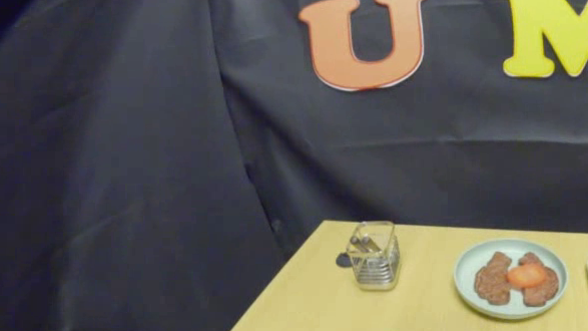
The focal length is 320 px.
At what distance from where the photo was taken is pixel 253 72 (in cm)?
86.7

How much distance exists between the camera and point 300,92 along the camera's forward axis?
84.6 centimetres

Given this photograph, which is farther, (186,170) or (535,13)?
(186,170)

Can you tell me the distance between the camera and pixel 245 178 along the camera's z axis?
96.4 centimetres

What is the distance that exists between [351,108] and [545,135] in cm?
47.0

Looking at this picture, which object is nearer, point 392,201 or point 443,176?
point 443,176

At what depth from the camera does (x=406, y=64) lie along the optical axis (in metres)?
0.695

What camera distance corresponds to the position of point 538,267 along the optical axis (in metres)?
0.398

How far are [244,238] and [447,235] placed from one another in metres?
0.582

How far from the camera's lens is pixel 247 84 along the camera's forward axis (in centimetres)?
87.1

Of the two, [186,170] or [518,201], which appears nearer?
[518,201]

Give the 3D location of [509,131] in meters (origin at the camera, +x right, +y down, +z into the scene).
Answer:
(0.462, -0.108, 0.603)

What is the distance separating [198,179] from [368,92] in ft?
1.631

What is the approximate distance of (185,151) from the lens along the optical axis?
2.710ft

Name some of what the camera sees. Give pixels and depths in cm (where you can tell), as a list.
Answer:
- glass container [374, 255]
- green plate [476, 289]: 42.3 cm

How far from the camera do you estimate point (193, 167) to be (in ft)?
2.767

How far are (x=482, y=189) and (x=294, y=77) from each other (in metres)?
0.587

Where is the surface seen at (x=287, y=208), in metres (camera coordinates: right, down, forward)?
(-0.019, 0.146, 0.990)
